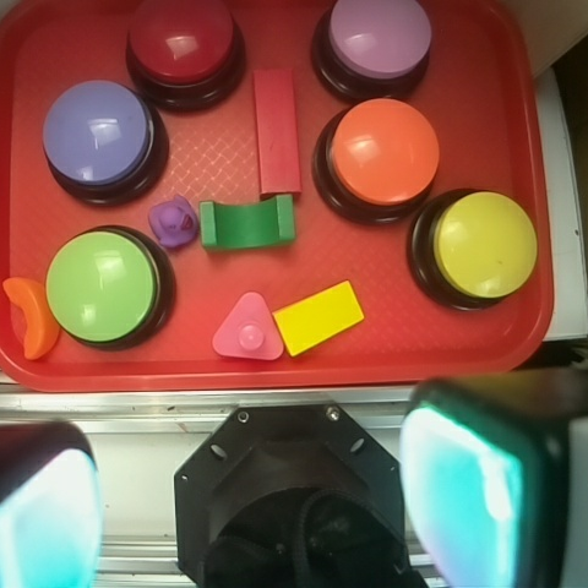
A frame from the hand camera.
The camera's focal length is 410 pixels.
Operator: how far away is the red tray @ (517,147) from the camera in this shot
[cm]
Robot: 29.8
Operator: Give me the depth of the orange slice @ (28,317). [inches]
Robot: 10.7
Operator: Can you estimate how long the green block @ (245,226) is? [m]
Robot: 0.062
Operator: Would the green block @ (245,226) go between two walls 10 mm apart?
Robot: no
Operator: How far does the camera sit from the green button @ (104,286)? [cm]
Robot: 25.5
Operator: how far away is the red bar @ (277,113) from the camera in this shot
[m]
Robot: 0.282
